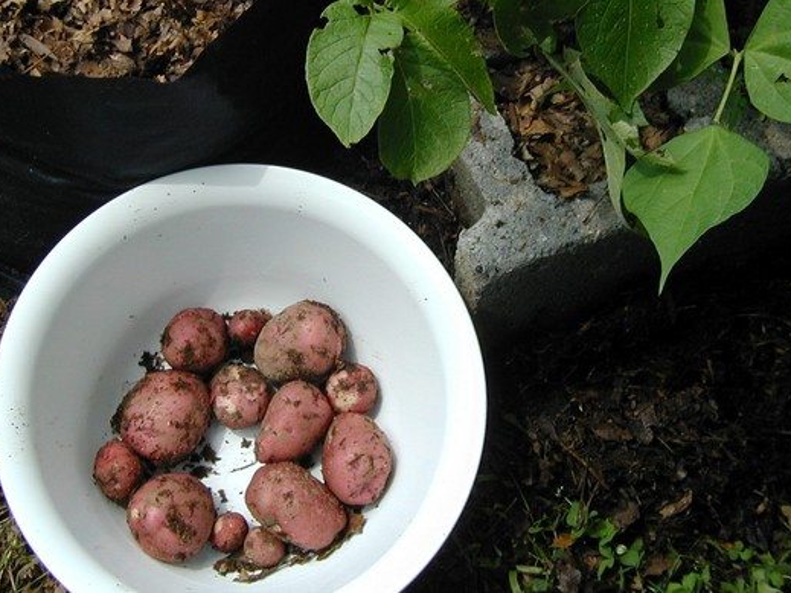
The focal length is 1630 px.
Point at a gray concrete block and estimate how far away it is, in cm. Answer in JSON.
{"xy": [592, 238], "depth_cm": 115.6}
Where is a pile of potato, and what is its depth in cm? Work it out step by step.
Position in the image: (240, 401)
Opposite edges: (112, 499), (371, 374)
Size in pixels = sqrt((371 - 112)**2 + (499 - 374)**2) = 288 px
Actual size ~ 20.1 cm
Depth = focal length * actual size / size in pixels = 1630 * 20.1 / 288 = 113.8 cm
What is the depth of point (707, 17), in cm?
107.1
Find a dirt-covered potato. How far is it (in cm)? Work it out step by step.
Position in the image: (294, 505)
Opposite edges: (253, 476), (337, 534)
Size in pixels = sqrt((337 - 253)**2 + (534 - 476)**2) = 102 px
Actual size ~ 6.9 cm
Depth = focal length * actual size / size in pixels = 1630 * 6.9 / 102 = 110.3 cm
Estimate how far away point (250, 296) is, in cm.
121.8
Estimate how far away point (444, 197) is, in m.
1.283
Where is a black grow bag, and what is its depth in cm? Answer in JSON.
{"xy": [60, 128], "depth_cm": 114.0}
